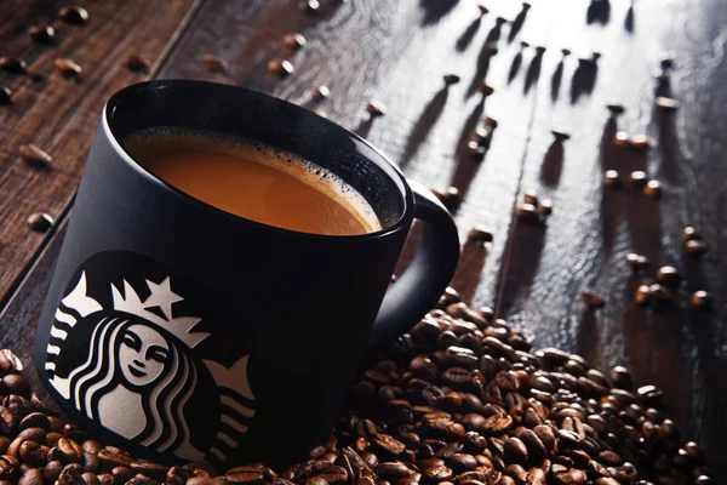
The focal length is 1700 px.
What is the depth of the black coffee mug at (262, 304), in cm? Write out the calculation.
Edge pixels: (85, 165), (453, 278)
Actual size ≈ 10.6 cm
Apparent size = √((453 - 85)² + (278 - 165)²) = 385 px
Distance from the camera = focal length × actual size / apparent size = 1700 × 10.6 / 385 = 46.8 cm
